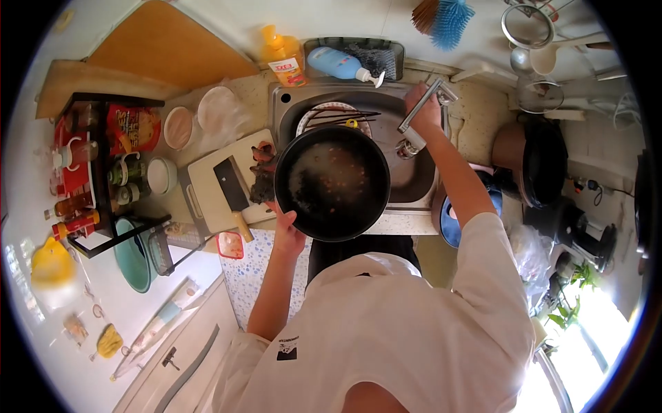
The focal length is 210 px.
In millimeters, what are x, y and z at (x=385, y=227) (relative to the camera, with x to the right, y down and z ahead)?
(194, 83, 661)

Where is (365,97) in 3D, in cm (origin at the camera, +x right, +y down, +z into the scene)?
(29.0, -76.1, 140.1)

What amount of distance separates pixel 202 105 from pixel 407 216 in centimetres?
73.7

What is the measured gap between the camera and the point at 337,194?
0.544 m

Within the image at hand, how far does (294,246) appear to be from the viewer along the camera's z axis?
0.458 meters

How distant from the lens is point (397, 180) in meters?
0.799

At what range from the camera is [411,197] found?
0.822 m

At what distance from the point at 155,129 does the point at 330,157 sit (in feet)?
2.584

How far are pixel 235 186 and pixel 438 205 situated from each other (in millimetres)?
672

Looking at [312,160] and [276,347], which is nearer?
[276,347]

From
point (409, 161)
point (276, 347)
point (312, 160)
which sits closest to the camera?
point (276, 347)

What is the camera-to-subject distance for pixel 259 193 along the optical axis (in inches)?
23.81

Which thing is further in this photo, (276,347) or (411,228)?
(411,228)

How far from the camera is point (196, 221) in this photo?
0.721m

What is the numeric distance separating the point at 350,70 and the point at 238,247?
58.65 inches

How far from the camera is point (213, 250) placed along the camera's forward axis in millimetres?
1404

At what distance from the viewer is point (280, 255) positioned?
0.443 metres

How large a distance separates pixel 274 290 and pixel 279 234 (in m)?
0.132

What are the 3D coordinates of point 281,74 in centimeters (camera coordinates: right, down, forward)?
(-11.3, -33.2, 47.5)

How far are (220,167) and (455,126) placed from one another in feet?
2.584

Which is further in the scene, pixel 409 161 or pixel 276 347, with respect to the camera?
pixel 409 161

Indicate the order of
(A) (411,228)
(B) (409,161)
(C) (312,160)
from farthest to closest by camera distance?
(B) (409,161), (A) (411,228), (C) (312,160)

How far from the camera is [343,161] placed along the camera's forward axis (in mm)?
513
